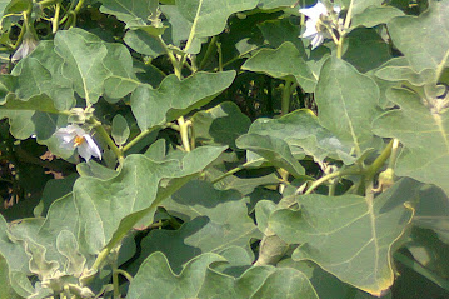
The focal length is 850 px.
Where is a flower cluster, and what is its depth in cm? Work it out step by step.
Location: (322, 23)
Edge pixels: (308, 38), (338, 5)
Apparent size = √((338 - 308)² + (38 - 5)²) = 45 px
Real size ≈ 5.2 cm
Depth = focal length × real size / apparent size = 850 × 5.2 / 45 = 98.2 cm
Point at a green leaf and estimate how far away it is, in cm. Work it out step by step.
Location: (133, 194)
Edge pixels: (79, 225), (221, 148)
Apparent size = √((221 - 79)² + (225 - 148)²) = 162 px
Real size ≈ 15.2 cm
Depth = focal length × real size / apparent size = 850 × 15.2 / 162 = 79.8 cm
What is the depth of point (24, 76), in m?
0.96
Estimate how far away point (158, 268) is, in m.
0.78
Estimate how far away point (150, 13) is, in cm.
108.9
